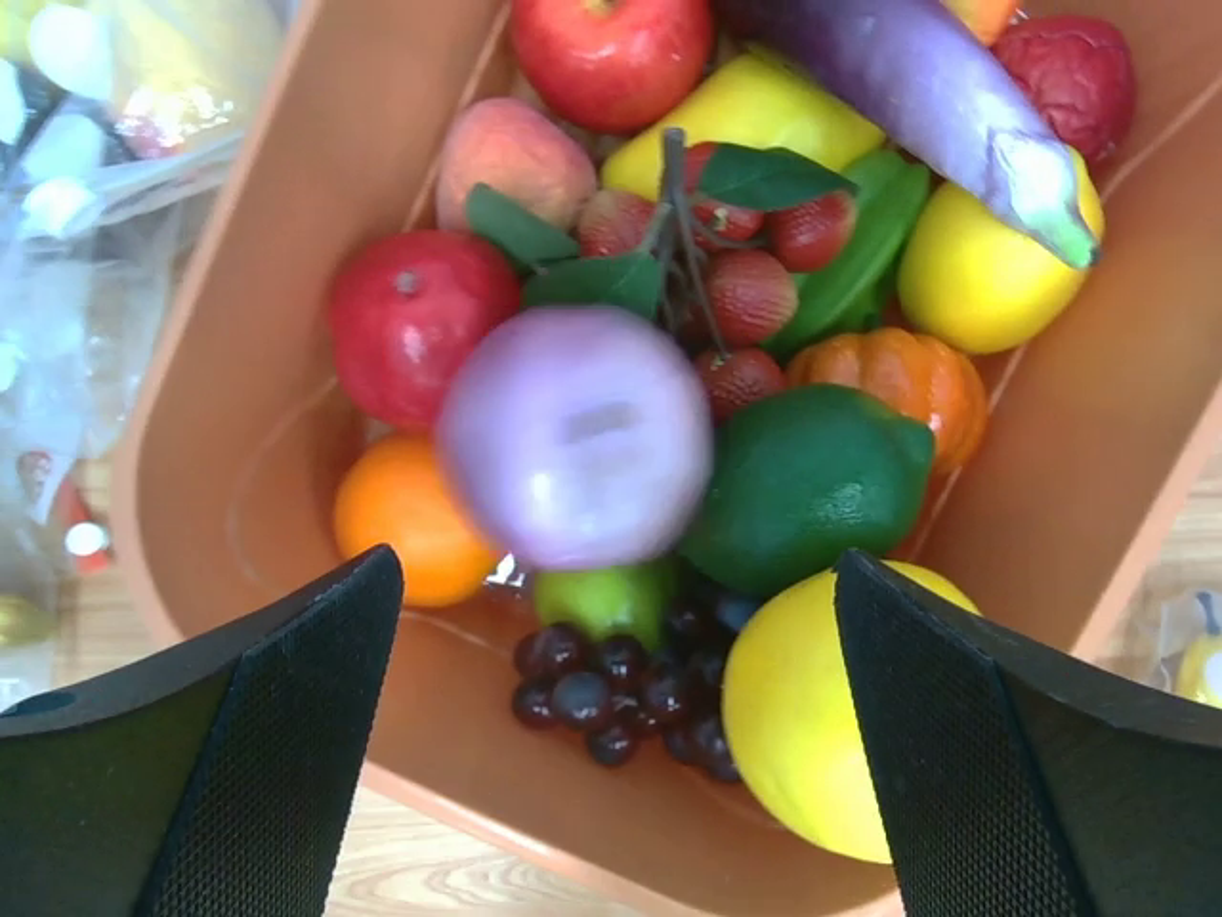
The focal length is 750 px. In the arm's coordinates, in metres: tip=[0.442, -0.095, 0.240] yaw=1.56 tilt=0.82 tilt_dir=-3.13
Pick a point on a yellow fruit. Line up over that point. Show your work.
Yellow fruit: at (787, 702)
Where the gripper would land: (624, 528)
Offset right in the image ≈ 0.043 m
Offset up in the image ≈ -0.043 m
Image right, in the arm's axes = (cos(yaw), sin(yaw)) = (cos(1.56), sin(1.56)) = (0.011, 1.000)
Image up, in the arm's axes = (-sin(yaw), cos(yaw)) = (-1.000, 0.011)
Move = offset right × image right + offset up × image up = 0.043 × (0.011, 1.000) + (-0.043) × (-1.000, 0.011) = (0.043, 0.043) m
New position = tip + move = (0.442, -0.095) + (0.043, 0.043) = (0.485, -0.052) m
Length of the move = √(0.043² + 0.043²) = 0.061 m
Lined up already (within 0.02 m)? 0.061 ≥ 0.02, so no
